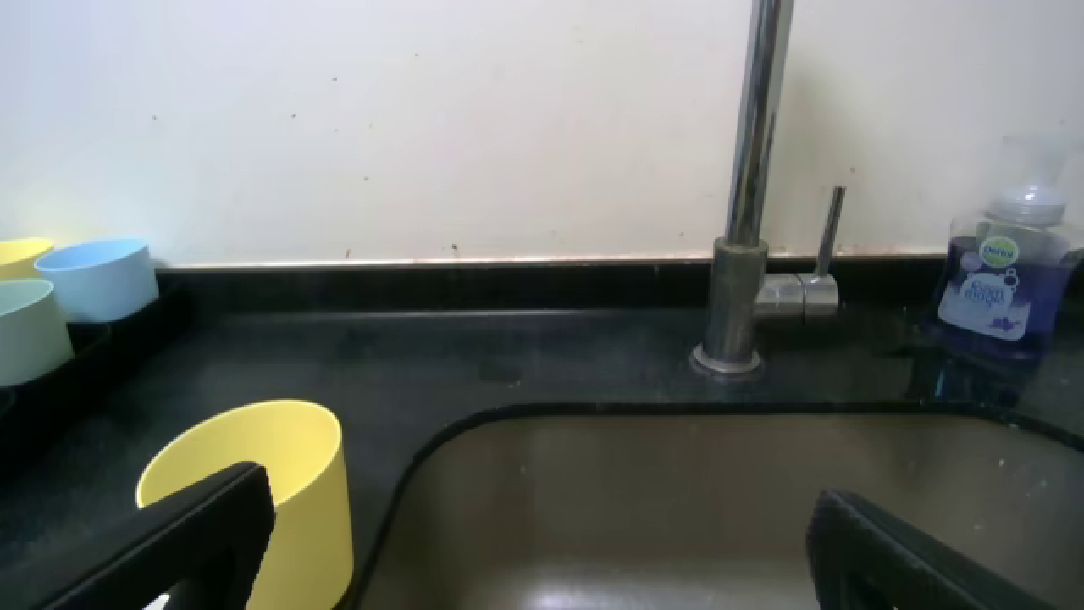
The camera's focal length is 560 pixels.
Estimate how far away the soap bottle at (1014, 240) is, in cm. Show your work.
Actual size ≈ 15.9 cm
Edge pixels: (980, 358), (1045, 137)
Size in pixels = √((1045 − 980)² + (358 − 137)²) = 230 px
Depth = focal length × actual size ÷ size in pixels = 560 × 15.9 ÷ 230 = 38.7 cm
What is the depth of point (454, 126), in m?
0.447
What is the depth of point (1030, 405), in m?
0.356
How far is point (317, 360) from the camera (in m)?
0.444
